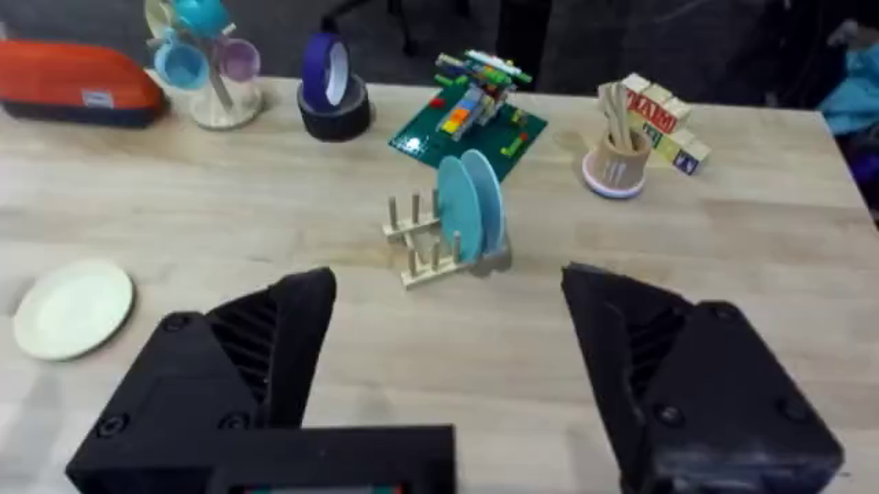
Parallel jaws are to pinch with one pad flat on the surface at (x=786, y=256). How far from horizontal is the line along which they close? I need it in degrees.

90

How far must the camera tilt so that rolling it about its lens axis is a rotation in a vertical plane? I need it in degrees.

58

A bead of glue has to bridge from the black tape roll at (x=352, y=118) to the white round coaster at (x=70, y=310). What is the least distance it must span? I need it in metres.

0.273

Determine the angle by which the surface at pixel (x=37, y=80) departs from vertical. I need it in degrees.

15

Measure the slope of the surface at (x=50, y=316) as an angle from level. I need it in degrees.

2

